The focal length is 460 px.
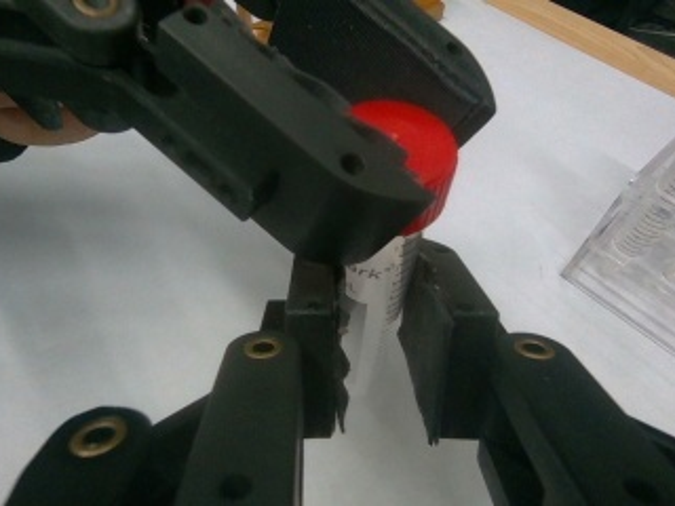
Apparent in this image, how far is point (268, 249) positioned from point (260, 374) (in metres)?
0.181

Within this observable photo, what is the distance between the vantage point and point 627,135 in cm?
32.7

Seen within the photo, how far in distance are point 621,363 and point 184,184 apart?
0.260 meters

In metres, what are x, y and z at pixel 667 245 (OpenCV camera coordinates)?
(0.145, -0.003, 0.204)

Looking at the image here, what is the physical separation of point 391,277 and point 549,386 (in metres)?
0.038

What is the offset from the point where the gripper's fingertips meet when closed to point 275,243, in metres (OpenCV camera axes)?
(-0.041, -0.012, 0.148)

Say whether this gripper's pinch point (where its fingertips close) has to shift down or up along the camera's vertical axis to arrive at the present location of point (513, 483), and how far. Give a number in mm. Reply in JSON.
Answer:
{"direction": "down", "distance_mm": 35}

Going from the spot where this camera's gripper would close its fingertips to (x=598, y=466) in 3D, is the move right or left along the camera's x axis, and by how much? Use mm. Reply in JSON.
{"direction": "right", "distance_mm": 29}

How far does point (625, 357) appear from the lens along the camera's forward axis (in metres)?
0.226

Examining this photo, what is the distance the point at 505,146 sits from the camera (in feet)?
1.038

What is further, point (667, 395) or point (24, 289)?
point (24, 289)

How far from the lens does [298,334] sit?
0.093 m

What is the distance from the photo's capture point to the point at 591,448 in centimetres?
6.5

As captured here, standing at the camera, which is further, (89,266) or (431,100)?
(89,266)

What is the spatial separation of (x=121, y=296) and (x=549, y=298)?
0.225 m

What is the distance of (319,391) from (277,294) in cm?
14.7

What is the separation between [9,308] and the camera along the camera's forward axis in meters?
0.229

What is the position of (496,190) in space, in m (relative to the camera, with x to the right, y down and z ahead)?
(0.100, -0.039, 0.292)

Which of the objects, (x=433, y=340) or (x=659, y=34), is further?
(x=659, y=34)

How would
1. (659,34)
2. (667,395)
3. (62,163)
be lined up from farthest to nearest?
(659,34), (62,163), (667,395)

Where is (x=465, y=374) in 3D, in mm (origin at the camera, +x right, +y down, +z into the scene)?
(26, 25, 95)

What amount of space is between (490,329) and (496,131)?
26.8 centimetres

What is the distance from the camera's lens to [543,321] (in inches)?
9.32

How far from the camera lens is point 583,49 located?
0.433m

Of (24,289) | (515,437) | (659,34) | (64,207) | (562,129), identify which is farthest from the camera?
(659,34)

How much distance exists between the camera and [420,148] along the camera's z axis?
60mm

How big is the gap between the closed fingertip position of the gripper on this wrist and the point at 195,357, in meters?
0.136
